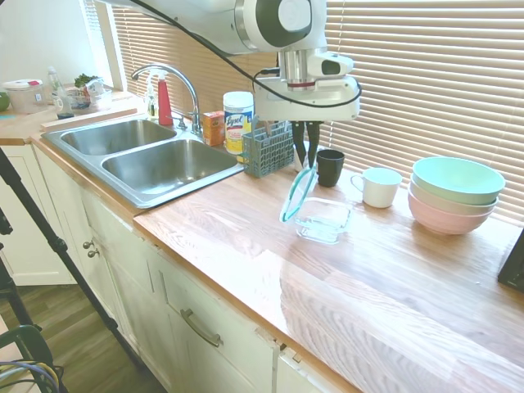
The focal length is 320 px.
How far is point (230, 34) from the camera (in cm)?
49.4
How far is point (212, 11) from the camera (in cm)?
50.1
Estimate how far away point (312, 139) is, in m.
0.621
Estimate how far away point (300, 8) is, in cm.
46.3
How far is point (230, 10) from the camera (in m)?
0.474
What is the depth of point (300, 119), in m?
0.614
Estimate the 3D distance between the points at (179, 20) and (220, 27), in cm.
6.3
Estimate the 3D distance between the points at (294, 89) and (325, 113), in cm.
7.3
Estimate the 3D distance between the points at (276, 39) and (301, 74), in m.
0.096
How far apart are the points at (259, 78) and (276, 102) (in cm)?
5.9
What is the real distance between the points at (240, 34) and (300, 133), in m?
0.217
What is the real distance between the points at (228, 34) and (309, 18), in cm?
12.6
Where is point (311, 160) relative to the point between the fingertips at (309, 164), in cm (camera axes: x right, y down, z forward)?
0.2, -0.5, -1.8
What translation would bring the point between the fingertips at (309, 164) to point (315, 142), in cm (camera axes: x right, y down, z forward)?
0.7, -3.9, -3.6
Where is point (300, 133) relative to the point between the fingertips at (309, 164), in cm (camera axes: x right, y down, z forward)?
-2.1, -5.7, -3.5
